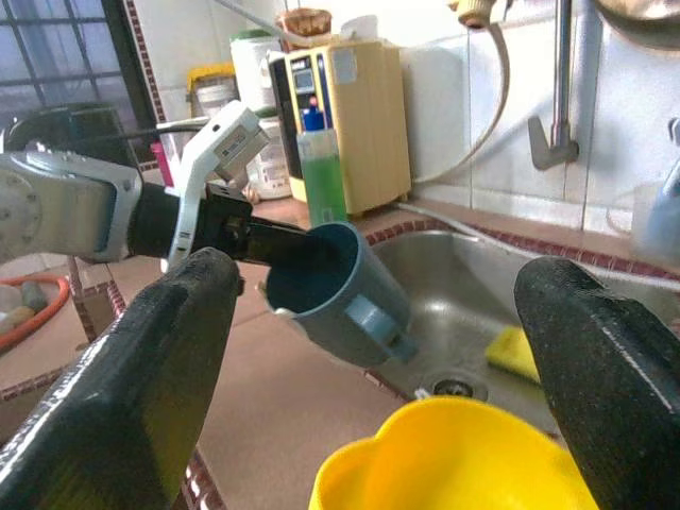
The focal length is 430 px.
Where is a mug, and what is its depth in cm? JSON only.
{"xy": [351, 305], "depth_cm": 26.4}
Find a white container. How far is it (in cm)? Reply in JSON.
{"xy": [251, 47], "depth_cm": 86.7}
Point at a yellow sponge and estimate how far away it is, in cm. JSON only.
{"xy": [508, 351], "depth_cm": 57.8}
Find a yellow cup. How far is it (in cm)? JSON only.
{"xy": [447, 452], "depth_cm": 21.8}
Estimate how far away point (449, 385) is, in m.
0.577
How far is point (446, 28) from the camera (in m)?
0.674
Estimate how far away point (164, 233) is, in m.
0.249
